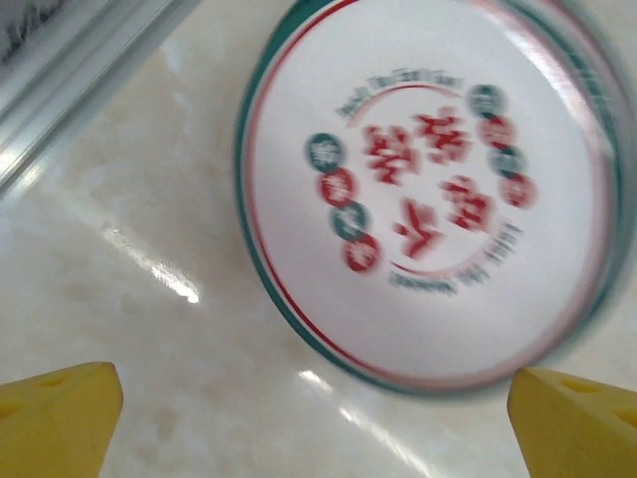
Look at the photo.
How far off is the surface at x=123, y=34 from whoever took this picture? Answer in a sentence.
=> It's about 180 millimetres away.
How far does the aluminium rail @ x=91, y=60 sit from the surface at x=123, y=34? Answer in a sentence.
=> I get 19 millimetres.
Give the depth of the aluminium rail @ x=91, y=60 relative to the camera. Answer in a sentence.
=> It's roughly 177 millimetres from the lens.
